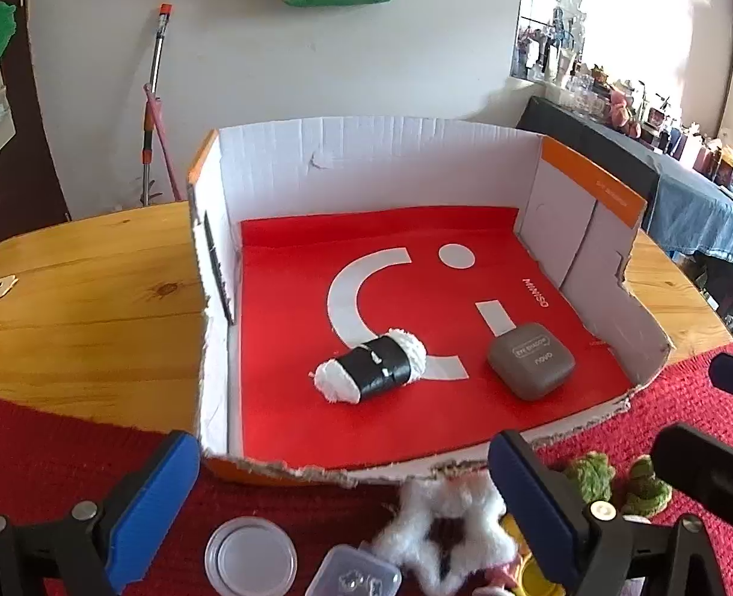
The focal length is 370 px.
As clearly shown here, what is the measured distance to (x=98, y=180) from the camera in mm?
1131

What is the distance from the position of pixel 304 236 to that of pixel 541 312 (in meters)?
0.202

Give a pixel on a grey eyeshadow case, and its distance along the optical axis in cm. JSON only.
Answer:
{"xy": [530, 361], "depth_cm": 20.3}

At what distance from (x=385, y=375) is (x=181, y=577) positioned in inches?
5.73

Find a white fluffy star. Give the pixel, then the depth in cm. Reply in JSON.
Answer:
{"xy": [442, 533], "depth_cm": 13.7}

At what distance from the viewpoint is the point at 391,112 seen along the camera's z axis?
3.804 ft

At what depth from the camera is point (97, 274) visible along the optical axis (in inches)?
11.06

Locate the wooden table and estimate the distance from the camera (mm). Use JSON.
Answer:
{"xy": [72, 298], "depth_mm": 255}

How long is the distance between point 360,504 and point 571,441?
0.379 ft

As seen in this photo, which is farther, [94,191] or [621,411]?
[94,191]

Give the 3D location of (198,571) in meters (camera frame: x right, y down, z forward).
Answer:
(-0.075, 0.122, 0.120)

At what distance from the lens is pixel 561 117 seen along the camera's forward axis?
3.118 ft

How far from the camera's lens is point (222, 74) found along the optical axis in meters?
0.984

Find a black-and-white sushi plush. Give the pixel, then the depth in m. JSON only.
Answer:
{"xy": [373, 373], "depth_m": 0.188}

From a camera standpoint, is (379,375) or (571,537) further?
(379,375)

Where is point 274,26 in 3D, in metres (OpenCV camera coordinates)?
(-0.268, -0.863, 0.904)

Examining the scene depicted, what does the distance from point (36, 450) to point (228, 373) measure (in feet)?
0.462

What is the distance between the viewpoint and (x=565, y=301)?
277 millimetres

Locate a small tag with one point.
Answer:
(0, 289)

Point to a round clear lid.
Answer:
(251, 561)

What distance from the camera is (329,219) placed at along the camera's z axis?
0.987 feet

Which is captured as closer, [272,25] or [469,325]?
[469,325]

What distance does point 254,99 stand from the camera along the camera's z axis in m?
1.063
